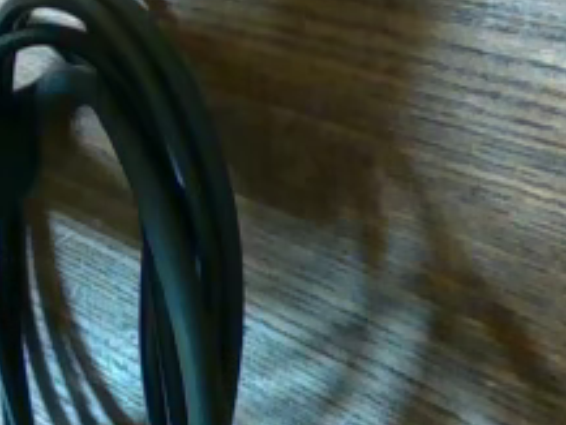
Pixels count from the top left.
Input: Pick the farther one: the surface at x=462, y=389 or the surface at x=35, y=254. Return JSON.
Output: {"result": "surface at x=35, y=254"}
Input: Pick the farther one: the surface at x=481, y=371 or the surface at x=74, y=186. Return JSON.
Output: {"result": "surface at x=74, y=186"}
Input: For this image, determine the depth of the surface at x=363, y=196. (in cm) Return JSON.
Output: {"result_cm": 11.9}
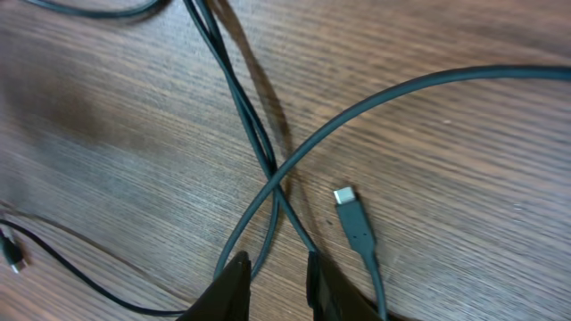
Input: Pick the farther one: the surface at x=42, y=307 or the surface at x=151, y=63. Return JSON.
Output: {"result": "surface at x=42, y=307"}
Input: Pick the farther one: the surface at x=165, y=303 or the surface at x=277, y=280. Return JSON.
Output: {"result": "surface at x=165, y=303"}
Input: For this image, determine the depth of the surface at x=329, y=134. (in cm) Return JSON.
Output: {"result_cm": 12.8}
